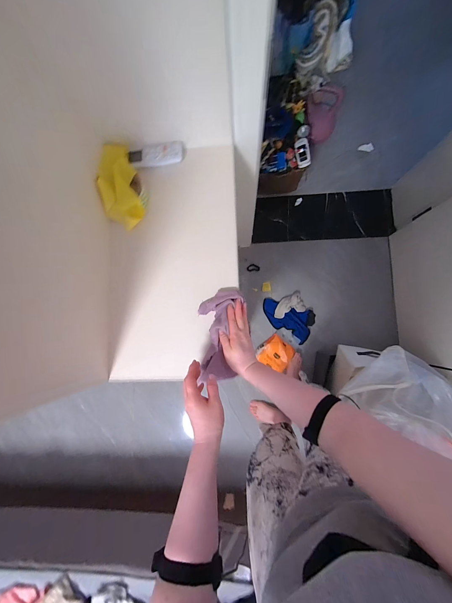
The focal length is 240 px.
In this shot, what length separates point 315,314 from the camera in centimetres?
137.7

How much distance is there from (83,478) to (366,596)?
1.70m

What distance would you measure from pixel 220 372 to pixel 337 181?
5.339ft

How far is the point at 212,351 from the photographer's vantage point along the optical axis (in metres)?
0.55

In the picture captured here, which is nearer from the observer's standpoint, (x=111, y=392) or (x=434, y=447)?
(x=434, y=447)

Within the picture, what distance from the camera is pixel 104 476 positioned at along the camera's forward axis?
137.0 centimetres

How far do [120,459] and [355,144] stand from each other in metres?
2.34

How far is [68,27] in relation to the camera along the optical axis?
396 mm

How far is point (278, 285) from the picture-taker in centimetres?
142.4

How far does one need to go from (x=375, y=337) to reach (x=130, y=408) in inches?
56.52

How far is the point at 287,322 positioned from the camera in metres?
1.35

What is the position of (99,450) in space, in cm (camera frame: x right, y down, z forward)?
(-73.4, 86.7, 139.1)

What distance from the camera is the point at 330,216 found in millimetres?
1437

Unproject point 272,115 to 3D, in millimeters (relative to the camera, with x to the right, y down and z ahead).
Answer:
(231, -926, 1194)

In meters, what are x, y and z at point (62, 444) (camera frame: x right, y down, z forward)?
(-0.946, 0.833, 1.388)

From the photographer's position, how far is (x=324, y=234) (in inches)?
57.29

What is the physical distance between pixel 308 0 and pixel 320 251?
998 mm

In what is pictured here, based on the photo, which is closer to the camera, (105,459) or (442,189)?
(442,189)

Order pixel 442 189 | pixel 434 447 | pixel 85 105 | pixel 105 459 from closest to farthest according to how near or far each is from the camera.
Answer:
pixel 85 105 < pixel 434 447 < pixel 442 189 < pixel 105 459

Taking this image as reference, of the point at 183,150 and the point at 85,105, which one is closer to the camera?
the point at 85,105

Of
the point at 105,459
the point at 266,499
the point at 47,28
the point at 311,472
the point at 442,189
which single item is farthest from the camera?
the point at 105,459

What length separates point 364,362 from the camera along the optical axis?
3.242ft

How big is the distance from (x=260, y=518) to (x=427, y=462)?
50.9 cm
